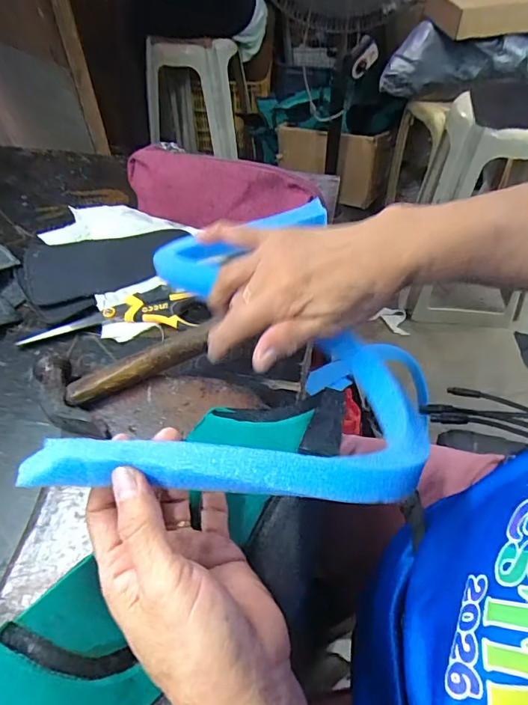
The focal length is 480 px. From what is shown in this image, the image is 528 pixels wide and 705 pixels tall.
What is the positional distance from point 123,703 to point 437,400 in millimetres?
1264

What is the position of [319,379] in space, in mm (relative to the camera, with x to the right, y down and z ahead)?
(42, 20, 360)

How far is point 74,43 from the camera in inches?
47.41

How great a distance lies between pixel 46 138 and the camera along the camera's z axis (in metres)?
1.536

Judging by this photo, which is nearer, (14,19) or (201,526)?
(201,526)

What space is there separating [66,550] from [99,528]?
0.079 metres

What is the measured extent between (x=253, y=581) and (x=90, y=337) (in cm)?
27.7

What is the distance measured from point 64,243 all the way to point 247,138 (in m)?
1.599

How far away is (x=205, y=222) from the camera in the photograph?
51.6 cm

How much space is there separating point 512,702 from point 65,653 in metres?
0.185

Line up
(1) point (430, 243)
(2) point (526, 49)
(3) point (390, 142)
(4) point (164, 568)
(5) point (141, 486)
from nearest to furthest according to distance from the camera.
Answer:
1. (4) point (164, 568)
2. (5) point (141, 486)
3. (1) point (430, 243)
4. (2) point (526, 49)
5. (3) point (390, 142)

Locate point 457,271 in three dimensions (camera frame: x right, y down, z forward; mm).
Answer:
(131, -55, 324)

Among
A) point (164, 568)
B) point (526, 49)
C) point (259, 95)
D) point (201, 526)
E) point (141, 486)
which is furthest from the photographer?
point (259, 95)

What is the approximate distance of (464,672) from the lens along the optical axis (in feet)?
0.638

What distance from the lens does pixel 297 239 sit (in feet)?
1.077

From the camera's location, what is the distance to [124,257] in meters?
0.493

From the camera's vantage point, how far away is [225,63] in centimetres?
156.4

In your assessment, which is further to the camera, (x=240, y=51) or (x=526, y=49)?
(x=240, y=51)

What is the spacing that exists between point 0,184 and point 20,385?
13.47 inches

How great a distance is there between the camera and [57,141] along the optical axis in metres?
1.477

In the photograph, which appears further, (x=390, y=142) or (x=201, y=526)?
(x=390, y=142)

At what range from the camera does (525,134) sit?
39.91 inches

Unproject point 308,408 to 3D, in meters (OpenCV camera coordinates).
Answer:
(0.031, 0.039, 0.336)
